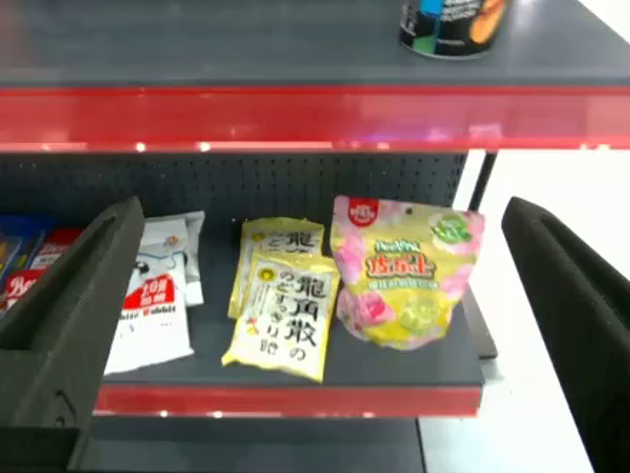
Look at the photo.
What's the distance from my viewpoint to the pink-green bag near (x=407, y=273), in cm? About 57.3 cm.
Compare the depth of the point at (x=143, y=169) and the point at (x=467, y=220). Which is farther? The point at (x=143, y=169).
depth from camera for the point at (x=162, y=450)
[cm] About 91.8 cm.
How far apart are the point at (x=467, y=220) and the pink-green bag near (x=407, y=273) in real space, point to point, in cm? About 9.3 cm.
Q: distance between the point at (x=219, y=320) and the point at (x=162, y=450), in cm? About 43.7 cm.
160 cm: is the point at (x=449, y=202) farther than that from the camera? No.
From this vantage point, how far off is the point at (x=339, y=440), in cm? About 94.7 cm.
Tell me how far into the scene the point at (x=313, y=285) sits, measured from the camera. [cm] About 68.5 cm.
